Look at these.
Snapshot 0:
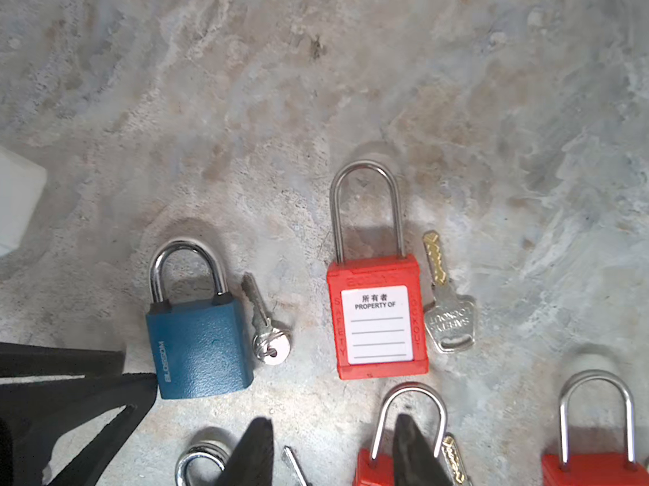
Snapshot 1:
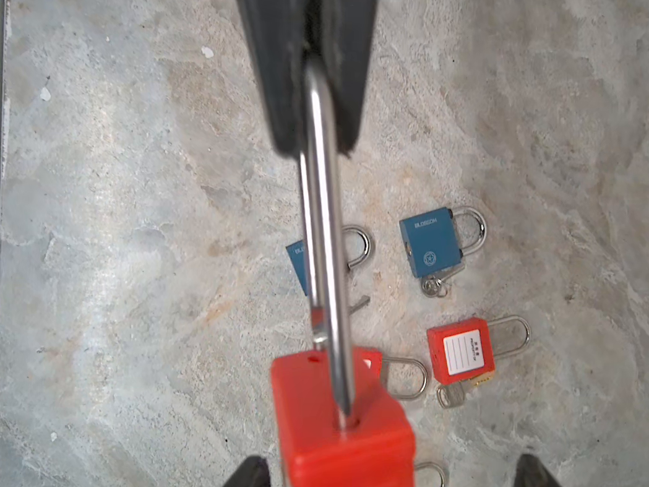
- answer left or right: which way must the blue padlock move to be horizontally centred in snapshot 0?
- Right.
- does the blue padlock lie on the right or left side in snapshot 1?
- Right.
